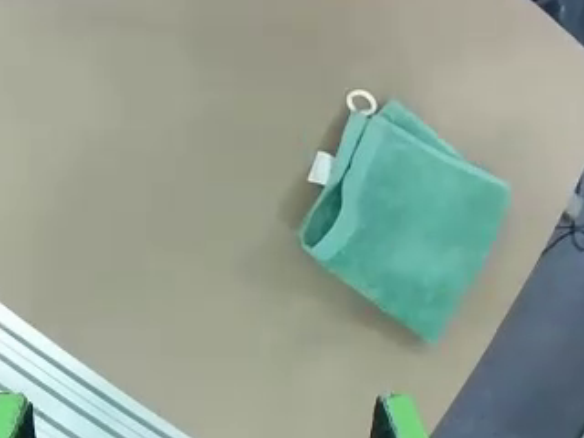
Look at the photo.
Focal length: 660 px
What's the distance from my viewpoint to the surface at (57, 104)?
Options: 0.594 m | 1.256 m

0.594 m

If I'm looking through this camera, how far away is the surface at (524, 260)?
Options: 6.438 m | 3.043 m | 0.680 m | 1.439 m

0.680 m

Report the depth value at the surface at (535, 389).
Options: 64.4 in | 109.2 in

64.4 in

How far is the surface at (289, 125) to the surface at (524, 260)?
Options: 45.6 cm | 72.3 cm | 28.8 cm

28.8 cm

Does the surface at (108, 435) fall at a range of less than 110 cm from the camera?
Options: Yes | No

Yes

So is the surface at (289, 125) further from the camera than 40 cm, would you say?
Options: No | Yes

Yes

